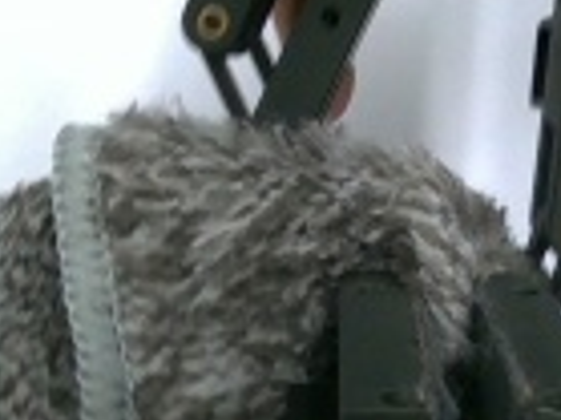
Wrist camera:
I need the actual distance from the point at (54, 268) to the point at (445, 260), not the on-screen one. Answer in inches. around 1.6 inches
I need the actual distance from the point at (98, 389) to the point at (70, 272), not the on-screen one. Answer in inches. around 0.5 inches
I need the actual distance from the point at (203, 90) to the point at (131, 401), not the on-screen one. Answer in inches. around 9.3 inches
depth of the point at (131, 401)
Answer in inches. around 3.4 inches
